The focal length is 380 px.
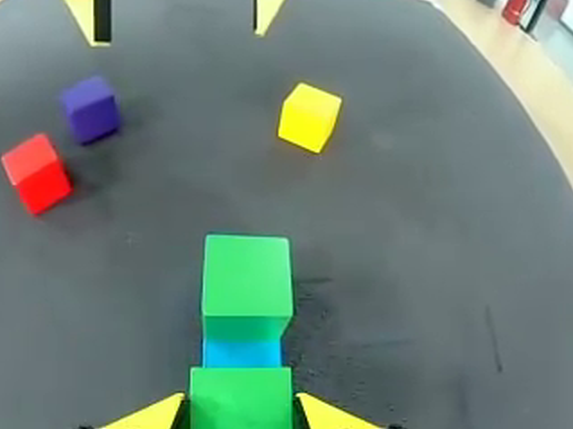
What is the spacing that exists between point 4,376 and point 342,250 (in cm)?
19.1

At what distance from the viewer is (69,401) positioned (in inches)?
5.33

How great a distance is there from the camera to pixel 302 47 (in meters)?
0.340

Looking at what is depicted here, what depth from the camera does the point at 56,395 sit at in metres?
0.135

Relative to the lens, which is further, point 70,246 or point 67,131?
point 67,131

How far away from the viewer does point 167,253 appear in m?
0.189

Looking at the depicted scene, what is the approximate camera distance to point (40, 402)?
131mm

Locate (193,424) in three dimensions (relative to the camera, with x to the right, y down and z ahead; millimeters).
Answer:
(-26, 59, 93)

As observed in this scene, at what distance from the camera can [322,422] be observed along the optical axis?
0.085 metres

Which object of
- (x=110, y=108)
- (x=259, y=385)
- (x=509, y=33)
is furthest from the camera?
(x=509, y=33)

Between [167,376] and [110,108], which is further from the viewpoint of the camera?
[110,108]

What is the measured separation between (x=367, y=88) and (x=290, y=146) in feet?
0.368

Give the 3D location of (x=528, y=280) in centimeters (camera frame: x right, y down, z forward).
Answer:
(17.1, 4.0, 22.4)

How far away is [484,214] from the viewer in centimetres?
25.0

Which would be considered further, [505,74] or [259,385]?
[505,74]

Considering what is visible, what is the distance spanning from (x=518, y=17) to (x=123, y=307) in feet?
16.140

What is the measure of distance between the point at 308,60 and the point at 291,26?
0.073 m

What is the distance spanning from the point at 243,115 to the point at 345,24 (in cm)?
22.1

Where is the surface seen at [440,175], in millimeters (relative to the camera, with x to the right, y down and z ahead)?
(114, -31, 264)

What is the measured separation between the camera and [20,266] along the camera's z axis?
0.169 m

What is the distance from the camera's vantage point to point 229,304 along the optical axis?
11.7cm

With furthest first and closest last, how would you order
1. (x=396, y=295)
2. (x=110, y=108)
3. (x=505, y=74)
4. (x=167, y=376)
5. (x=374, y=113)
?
(x=505, y=74), (x=374, y=113), (x=110, y=108), (x=396, y=295), (x=167, y=376)

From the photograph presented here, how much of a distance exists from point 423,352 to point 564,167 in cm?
228.5
